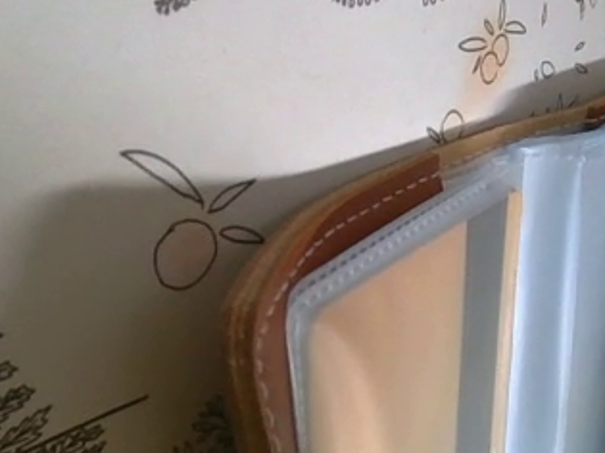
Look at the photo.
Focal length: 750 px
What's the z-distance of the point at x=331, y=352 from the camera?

I'd estimate 9.0 cm.

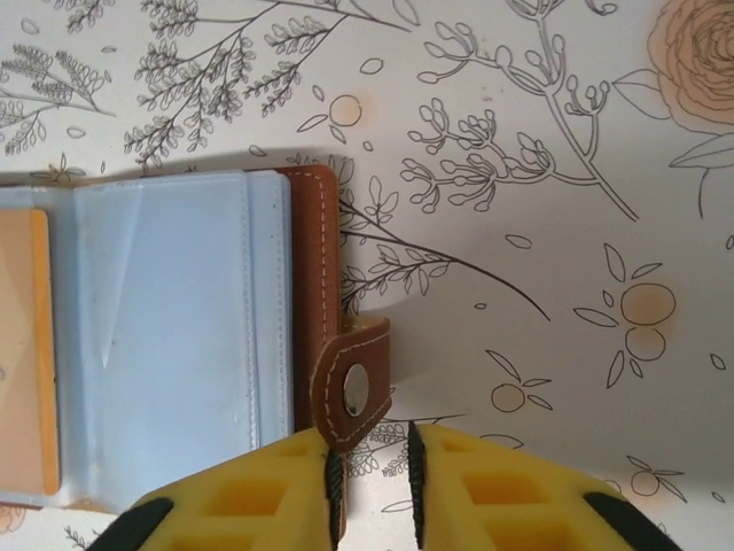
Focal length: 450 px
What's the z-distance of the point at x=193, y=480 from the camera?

I'd estimate 6.8 cm.

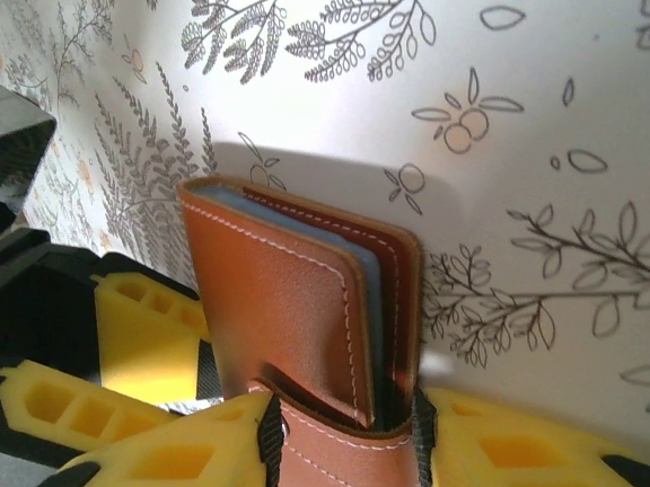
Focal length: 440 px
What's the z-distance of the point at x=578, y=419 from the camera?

I'd estimate 7.3 cm.

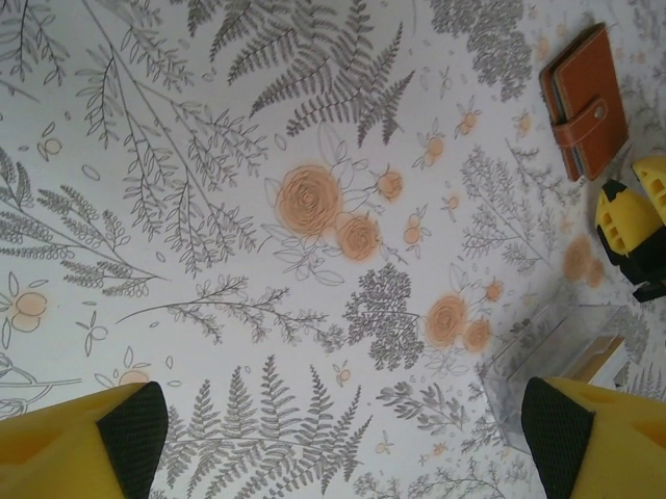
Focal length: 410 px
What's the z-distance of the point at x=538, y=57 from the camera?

I'd estimate 30.8 cm.

